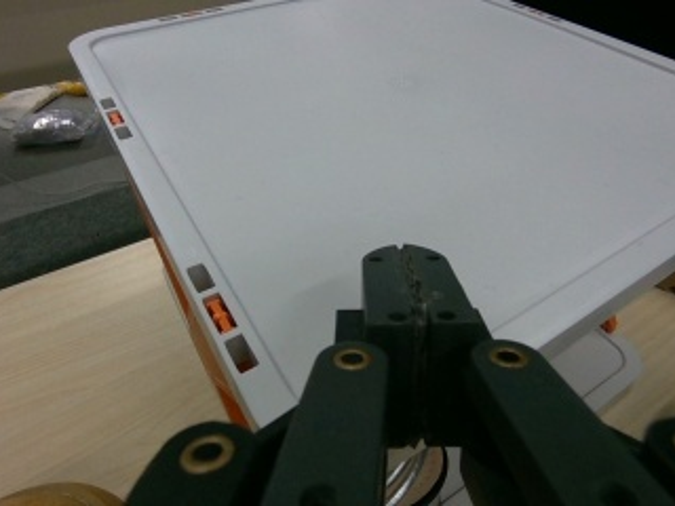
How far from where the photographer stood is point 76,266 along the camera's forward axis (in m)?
0.362

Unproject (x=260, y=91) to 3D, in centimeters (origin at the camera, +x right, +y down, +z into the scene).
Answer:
(-3.2, -6.9, 19.6)

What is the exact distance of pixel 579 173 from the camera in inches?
5.97

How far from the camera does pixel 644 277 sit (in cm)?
11.3

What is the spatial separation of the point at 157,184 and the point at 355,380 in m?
0.110

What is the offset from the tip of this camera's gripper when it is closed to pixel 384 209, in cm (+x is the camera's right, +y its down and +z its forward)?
(-0.2, -2.1, 2.8)

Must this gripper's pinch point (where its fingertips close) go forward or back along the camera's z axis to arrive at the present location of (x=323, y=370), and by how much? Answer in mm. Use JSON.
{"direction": "back", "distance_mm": 44}

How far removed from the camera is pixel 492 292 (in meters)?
0.098

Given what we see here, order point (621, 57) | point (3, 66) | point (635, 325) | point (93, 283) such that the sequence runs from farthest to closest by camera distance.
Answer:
point (3, 66) → point (93, 283) → point (635, 325) → point (621, 57)

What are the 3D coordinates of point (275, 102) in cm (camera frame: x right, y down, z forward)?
(-2.5, -6.2, 18.9)

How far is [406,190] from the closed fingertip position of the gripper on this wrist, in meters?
0.045

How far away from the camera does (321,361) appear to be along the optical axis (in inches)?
2.76

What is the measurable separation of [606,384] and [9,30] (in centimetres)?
142.1

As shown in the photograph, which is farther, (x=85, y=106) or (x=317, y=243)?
(x=85, y=106)

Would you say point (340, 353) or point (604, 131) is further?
point (604, 131)

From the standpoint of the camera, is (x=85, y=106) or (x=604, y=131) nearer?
(x=604, y=131)

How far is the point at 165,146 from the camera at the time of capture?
0.166m

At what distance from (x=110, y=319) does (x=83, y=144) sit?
1.557 m

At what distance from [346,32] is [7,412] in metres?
0.291

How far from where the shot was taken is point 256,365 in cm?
8.6

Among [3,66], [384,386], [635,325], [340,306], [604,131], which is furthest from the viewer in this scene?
[3,66]

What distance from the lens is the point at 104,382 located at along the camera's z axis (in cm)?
29.1

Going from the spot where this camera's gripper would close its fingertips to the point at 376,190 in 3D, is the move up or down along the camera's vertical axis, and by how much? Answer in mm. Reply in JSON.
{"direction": "up", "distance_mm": 28}

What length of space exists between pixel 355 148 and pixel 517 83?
0.090 m

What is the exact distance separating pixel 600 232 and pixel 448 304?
0.075 meters

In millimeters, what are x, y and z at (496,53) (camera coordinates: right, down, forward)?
(79, -99, 222)

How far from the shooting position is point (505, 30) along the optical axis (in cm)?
24.1
